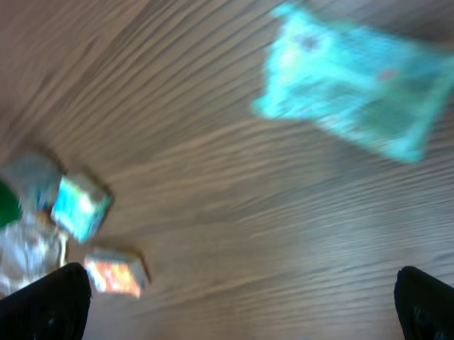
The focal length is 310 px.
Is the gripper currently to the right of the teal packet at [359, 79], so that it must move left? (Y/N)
N
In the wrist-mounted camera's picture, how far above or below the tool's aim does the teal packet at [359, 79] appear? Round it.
up: 0.04 m
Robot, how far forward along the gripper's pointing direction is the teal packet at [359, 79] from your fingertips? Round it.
0.14 m
